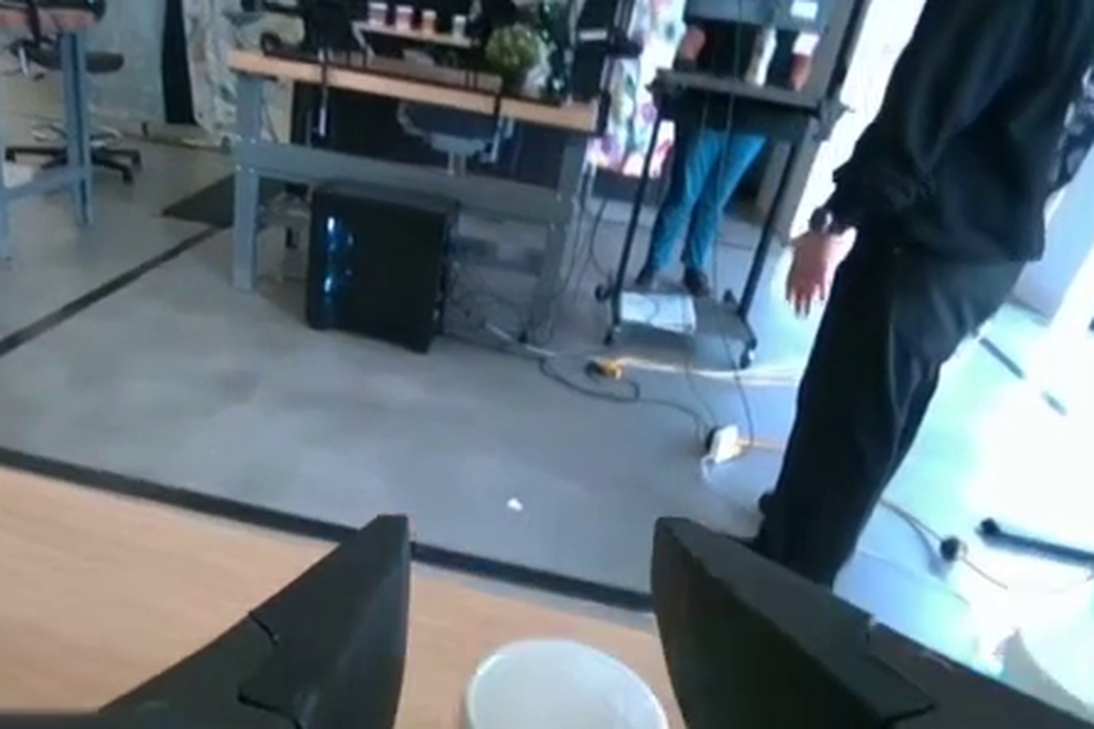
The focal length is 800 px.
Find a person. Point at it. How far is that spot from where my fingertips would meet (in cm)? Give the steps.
Where the fingertips would meet: pixel (533, 564), depth ≈ 10.9 cm
Person: pixel (949, 257), depth ≈ 131.8 cm
Ahead = object depth − fingertip depth = 131.8 − 10.9 = 120.9 cm
Right of the fingertips ≈ 81.3 cm
Down from the fingertips ≈ -30.4 cm
Straight-line distance = √(ahead² + right² + down²) = √(120.9² + 81.3² + (-30.4)²) = 148.8 cm
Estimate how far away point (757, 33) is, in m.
2.982
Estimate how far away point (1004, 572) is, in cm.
226.9
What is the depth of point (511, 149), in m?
3.190
